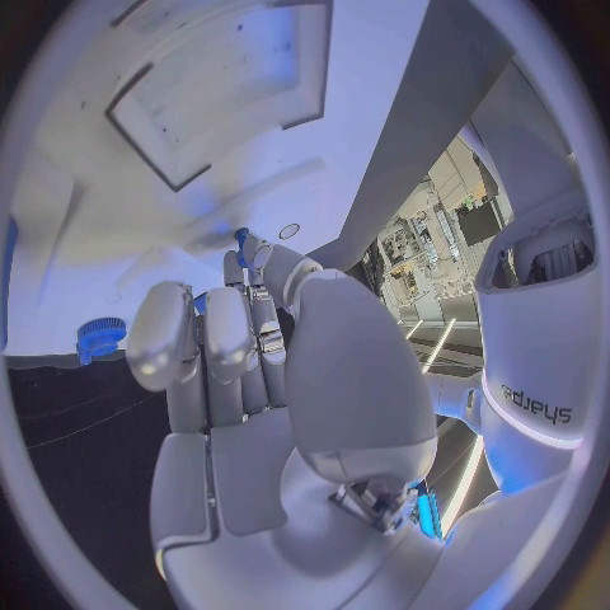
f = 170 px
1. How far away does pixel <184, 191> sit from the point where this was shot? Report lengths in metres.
0.072 m.
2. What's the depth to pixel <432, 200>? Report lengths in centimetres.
193.4 cm.
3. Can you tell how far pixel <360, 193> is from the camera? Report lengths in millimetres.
171 mm.
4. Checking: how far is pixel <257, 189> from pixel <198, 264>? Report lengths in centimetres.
7.7 cm.
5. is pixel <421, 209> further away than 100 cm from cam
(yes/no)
Yes.
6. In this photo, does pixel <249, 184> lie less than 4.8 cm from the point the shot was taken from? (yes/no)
No.
